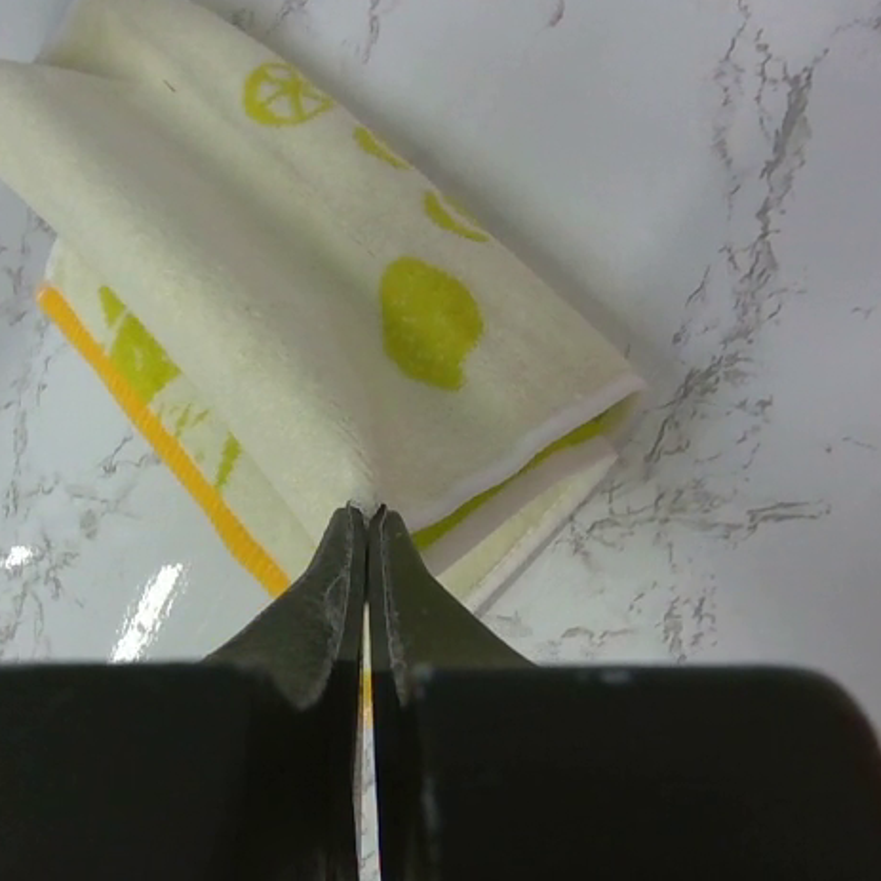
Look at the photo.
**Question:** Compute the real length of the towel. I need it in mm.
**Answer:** 239 millimeters

